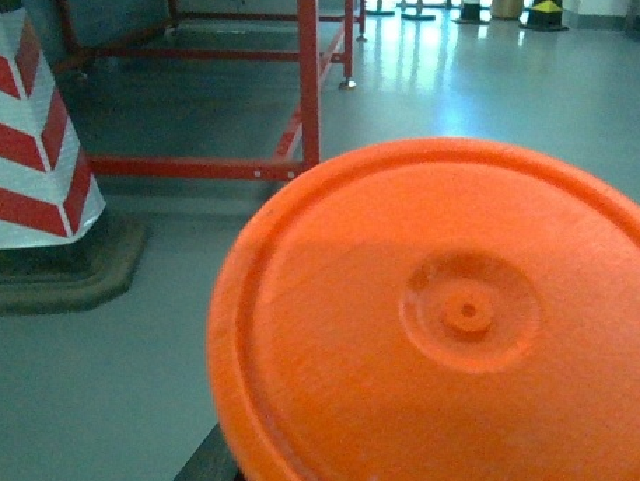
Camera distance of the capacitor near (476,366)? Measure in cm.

6 centimeters

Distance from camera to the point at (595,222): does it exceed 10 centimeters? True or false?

False

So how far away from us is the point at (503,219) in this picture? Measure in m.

0.06 meters

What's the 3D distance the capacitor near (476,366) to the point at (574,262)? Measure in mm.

16 millimeters

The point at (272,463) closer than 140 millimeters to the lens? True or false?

True

